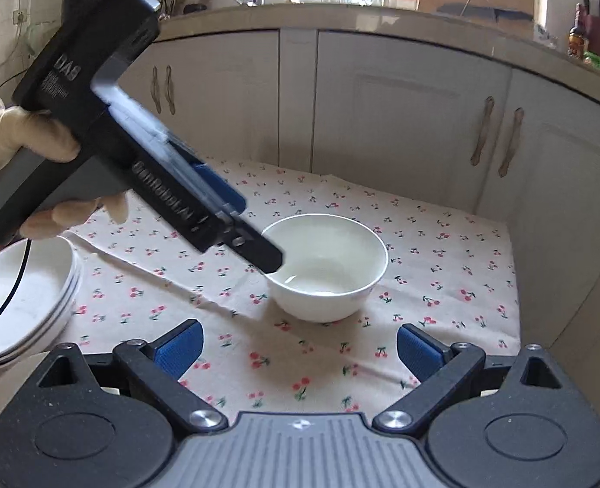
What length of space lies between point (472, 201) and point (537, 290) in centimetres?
28.5

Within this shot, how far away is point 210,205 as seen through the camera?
13.9 cm

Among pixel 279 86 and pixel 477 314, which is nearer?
pixel 477 314

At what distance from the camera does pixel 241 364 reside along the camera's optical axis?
233 millimetres

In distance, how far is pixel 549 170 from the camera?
0.47 m

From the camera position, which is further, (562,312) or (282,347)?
(562,312)

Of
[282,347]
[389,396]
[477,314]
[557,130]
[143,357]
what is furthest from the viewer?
[557,130]

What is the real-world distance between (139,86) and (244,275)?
0.82 metres

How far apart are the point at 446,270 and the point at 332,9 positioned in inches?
18.90

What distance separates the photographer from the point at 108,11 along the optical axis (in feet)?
0.32

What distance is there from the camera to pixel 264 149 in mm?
748

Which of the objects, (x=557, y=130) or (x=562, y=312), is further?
(x=562, y=312)

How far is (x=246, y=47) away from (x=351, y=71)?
0.24m

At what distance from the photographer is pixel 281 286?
229 millimetres

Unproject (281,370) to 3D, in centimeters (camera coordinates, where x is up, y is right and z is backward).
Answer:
(-9.5, -1.4, -22.9)

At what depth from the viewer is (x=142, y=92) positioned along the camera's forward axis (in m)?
0.80

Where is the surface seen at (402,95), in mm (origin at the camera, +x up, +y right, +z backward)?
(282, 194, -547)

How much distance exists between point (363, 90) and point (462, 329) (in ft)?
1.62

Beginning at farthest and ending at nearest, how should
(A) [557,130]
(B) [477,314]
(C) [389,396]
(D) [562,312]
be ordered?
(D) [562,312] > (A) [557,130] > (B) [477,314] > (C) [389,396]

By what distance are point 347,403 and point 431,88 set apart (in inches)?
21.56

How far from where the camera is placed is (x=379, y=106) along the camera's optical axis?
57.9 centimetres

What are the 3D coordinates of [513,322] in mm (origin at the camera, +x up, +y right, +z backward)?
(-75, 207, -257)

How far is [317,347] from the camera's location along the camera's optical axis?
0.807ft
